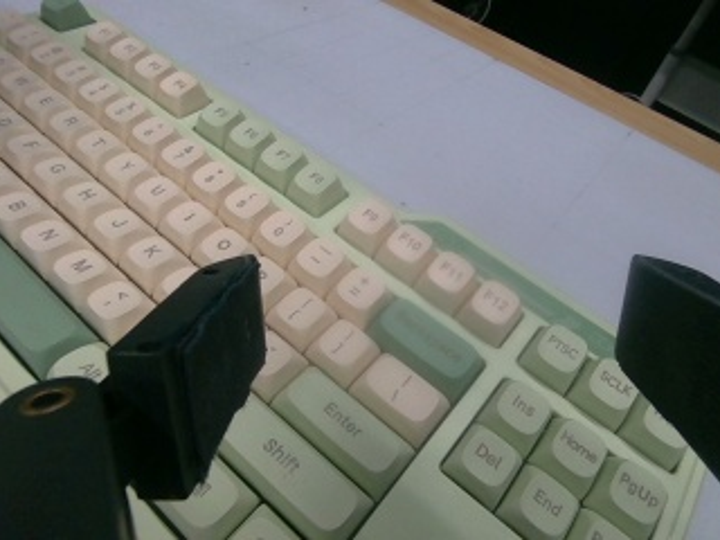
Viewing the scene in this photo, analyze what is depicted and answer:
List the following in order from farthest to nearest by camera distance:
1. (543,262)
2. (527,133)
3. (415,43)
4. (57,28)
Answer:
(415,43), (527,133), (57,28), (543,262)

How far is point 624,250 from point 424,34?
0.810 ft

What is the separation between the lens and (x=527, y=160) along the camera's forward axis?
11.62 inches

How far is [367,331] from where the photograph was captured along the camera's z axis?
0.533 ft

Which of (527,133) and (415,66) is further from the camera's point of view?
(415,66)

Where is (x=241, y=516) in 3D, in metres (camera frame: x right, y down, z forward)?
(-0.029, 0.062, 0.125)

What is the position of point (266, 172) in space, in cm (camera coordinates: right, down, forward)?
(-3.7, -4.0, 20.2)

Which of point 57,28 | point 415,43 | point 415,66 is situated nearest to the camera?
point 57,28

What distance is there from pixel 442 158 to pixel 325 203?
0.378 ft

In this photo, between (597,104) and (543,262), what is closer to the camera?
(543,262)

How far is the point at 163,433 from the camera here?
68mm

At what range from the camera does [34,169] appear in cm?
19.1

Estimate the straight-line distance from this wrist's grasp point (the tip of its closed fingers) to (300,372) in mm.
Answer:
60

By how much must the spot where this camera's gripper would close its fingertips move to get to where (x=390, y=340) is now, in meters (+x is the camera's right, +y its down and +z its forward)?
(-0.008, 0.016, 0.047)

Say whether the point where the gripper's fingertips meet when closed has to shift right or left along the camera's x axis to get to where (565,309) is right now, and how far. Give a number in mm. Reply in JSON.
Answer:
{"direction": "right", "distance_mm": 58}

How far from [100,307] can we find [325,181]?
90 millimetres

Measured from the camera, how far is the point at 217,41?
13.23 inches

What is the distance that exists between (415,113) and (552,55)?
1.562 metres

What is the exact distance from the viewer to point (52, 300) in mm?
158

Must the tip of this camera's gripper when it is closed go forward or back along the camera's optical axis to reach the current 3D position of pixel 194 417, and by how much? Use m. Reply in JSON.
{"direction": "back", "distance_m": 0.041}

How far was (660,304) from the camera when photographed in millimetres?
82

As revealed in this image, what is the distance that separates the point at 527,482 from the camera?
0.438 ft

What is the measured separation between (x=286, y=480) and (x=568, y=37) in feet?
5.792

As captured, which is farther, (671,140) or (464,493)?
(671,140)

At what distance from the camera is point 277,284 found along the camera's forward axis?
0.550 feet

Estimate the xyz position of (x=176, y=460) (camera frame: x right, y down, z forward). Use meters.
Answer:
(-0.025, 0.026, 0.068)

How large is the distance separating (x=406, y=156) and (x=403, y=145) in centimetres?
1.0
